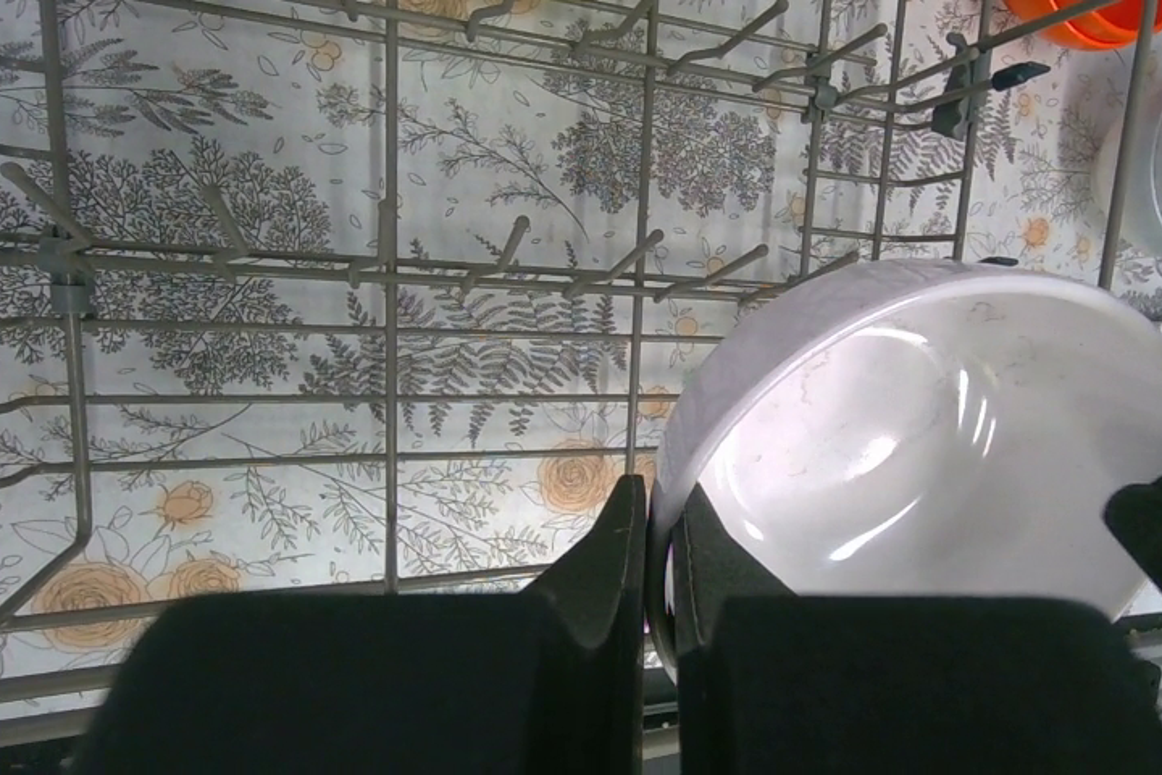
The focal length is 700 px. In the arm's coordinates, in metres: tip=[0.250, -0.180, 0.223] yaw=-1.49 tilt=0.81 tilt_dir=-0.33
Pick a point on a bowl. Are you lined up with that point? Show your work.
Bowl: at (917, 420)
Spot straight below the gripper: (506, 373)
Error right in the image ~ 0.068 m
Error up in the image ~ 0.009 m, after correcting for the viewing angle (in raw pixels, the point is below the landing spot)
Image right, in the arm's axes = (cos(yaw), sin(yaw)) = (cos(-1.49), sin(-1.49)) = (0.081, -0.997)
Image up, in the arm's axes = (-sin(yaw), cos(yaw)) = (0.997, 0.081)
Move = error right * image right + error up * image up = 0.068 * (0.081, -0.997) + 0.009 * (0.997, 0.081) = (0.014, -0.067) m
Goal = tip + move = (0.250, -0.180) + (0.014, -0.067) = (0.264, -0.247) m
Length of the move = sqrt(0.014**2 + (-0.067)**2) = 0.068 m
Lined up (within 0.02 m)? 0.068 >= 0.02, so no
